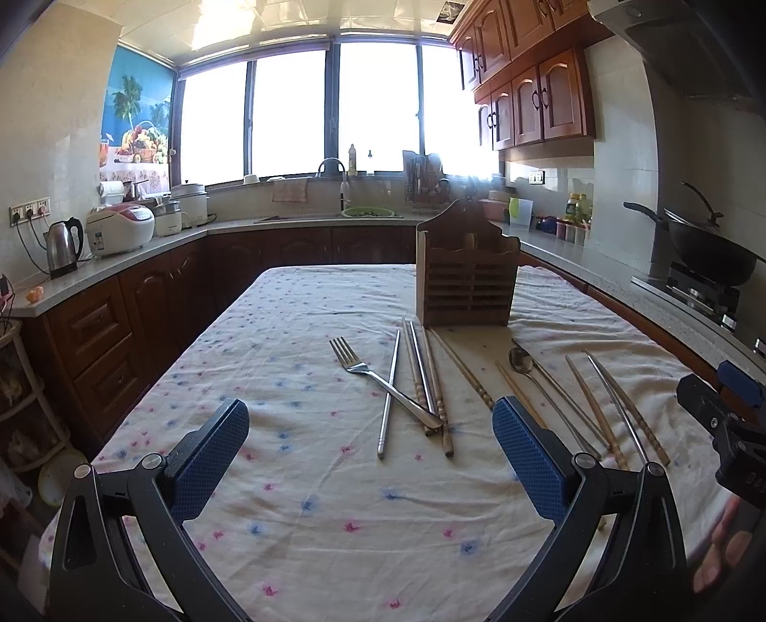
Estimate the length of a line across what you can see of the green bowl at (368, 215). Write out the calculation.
Real span ≈ 30.6 cm
Edge pixels: (341, 212), (394, 212)
Span in pixels = 394 - 341 = 53 px
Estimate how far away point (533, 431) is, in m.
0.078
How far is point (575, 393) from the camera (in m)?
0.262
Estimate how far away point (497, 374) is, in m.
0.308
